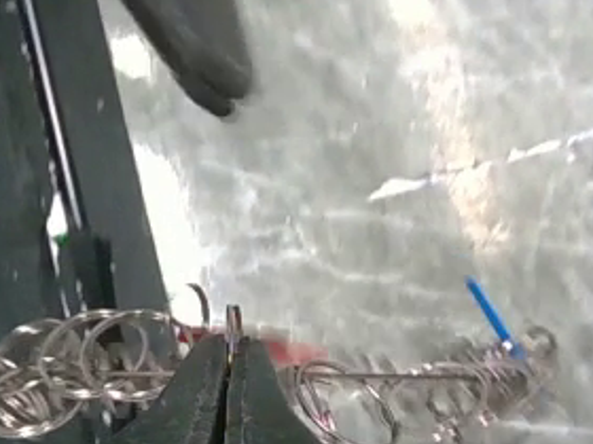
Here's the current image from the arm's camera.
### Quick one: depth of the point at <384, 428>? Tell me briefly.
Roughly 0.363 m.

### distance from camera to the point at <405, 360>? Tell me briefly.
That's 0.368 m.

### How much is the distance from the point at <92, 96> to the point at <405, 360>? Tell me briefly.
0.199 m or so.

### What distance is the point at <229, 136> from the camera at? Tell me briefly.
Looks like 0.397 m.

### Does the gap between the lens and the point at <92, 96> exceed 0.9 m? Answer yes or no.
no

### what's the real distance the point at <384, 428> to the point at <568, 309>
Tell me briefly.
Around 0.095 m, point to point.

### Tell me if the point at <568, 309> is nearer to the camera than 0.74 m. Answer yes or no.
yes

